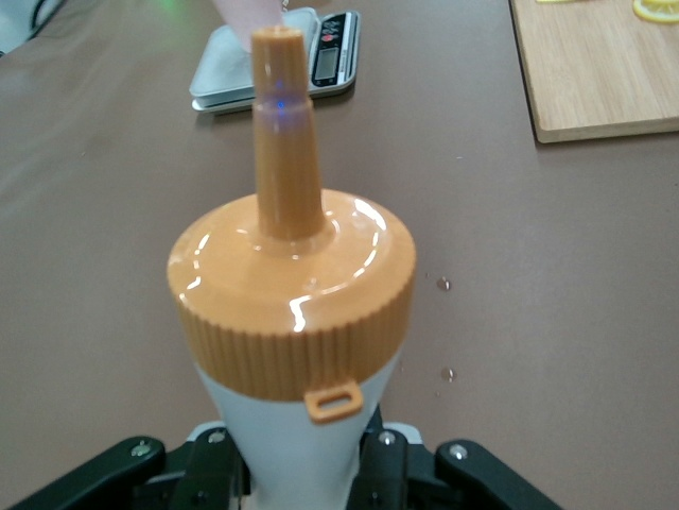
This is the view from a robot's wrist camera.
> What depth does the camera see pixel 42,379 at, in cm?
37.5
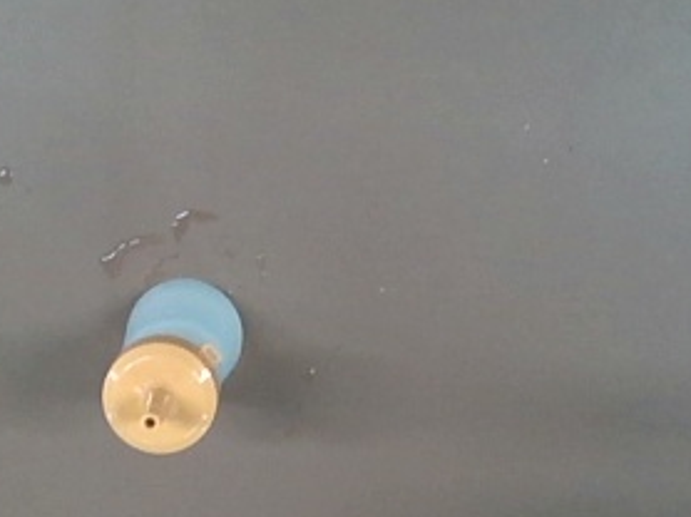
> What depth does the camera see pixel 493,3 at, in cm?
58.7
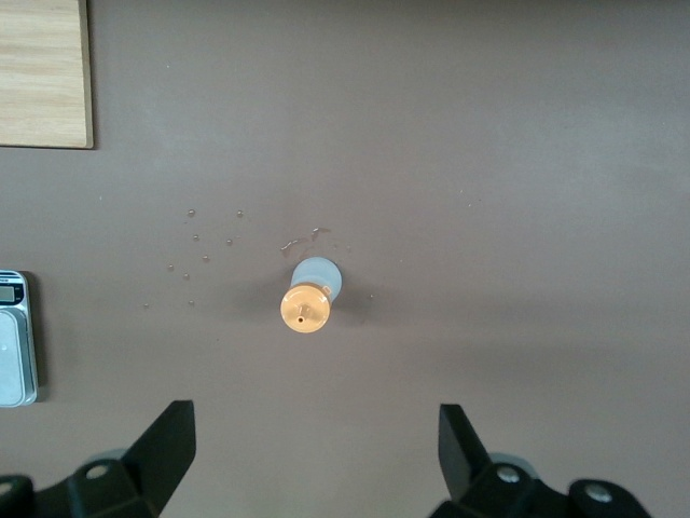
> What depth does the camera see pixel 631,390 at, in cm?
63.0
